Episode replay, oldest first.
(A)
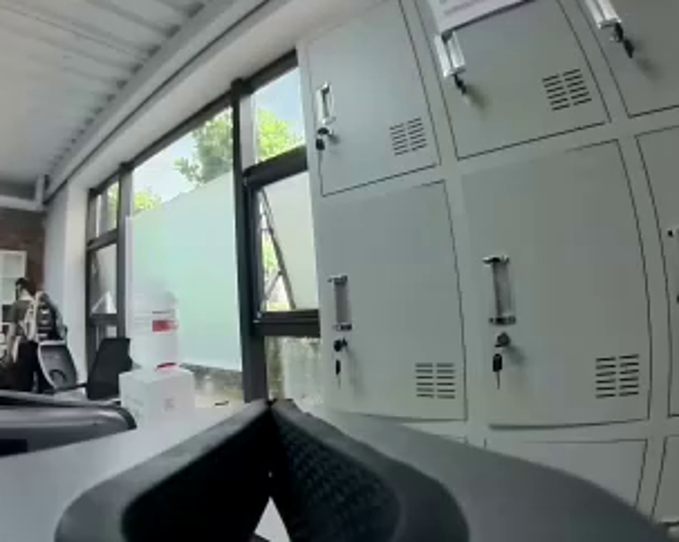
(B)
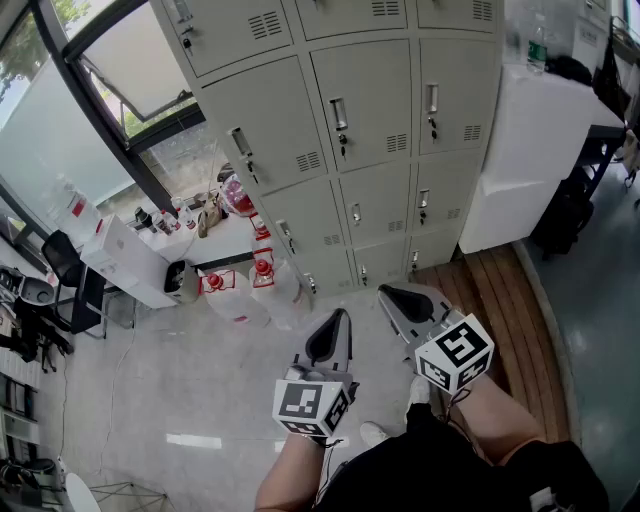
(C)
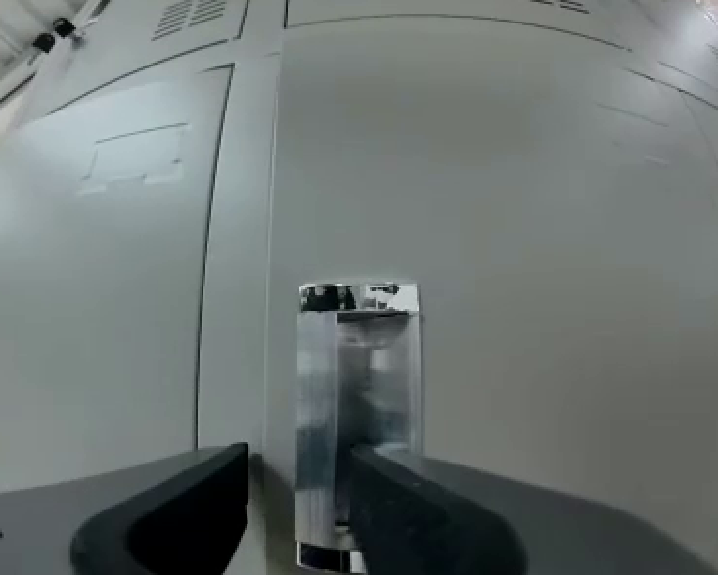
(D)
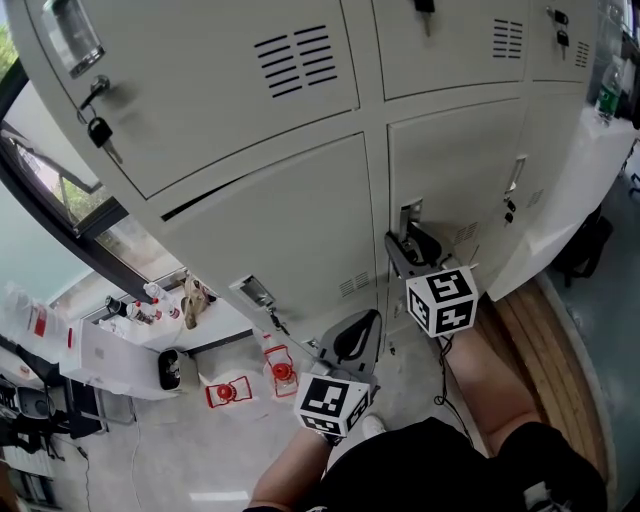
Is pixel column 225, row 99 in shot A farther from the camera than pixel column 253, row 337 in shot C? yes
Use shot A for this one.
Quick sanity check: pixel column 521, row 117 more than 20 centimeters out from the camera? yes
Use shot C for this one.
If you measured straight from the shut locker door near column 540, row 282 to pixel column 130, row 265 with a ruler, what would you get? 17.8 centimeters
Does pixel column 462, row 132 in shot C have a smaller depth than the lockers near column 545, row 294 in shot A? yes
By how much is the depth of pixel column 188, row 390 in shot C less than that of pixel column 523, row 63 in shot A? 40.9 centimeters
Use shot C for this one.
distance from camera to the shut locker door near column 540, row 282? 11.1 centimeters
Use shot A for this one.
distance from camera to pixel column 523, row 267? 52.4 centimeters
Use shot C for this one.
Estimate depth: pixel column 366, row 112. 13.1 centimeters
